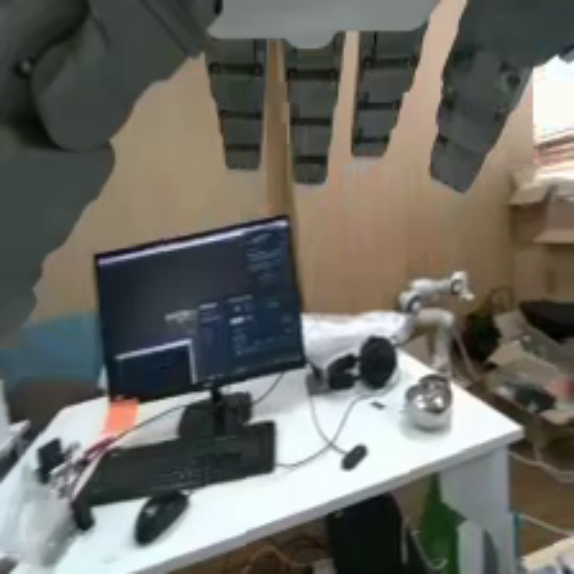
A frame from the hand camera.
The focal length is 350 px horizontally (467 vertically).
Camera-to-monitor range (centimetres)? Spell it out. Ninety-six centimetres.
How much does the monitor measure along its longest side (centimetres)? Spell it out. Fifty-four centimetres.
